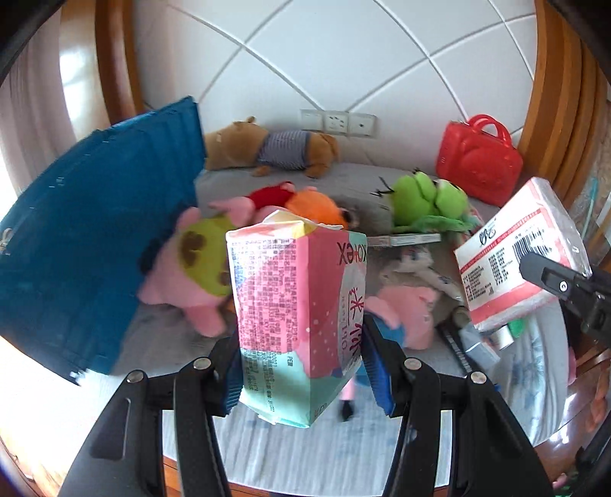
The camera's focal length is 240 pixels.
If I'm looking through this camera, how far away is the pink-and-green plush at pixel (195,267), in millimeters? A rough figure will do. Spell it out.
three hundred nineteen millimetres

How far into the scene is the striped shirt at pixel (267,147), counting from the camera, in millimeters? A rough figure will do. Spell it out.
six hundred fifty-five millimetres

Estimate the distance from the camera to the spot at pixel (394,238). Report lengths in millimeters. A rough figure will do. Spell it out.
three hundred eighty-seven millimetres

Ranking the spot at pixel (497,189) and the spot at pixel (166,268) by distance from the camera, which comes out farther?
the spot at pixel (497,189)

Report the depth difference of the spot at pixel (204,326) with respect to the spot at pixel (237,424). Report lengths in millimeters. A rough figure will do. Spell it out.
seventy-one millimetres

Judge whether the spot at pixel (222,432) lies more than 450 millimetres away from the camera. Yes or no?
no

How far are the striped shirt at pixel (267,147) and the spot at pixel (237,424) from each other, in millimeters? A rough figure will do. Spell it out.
six hundred ninety-seven millimetres

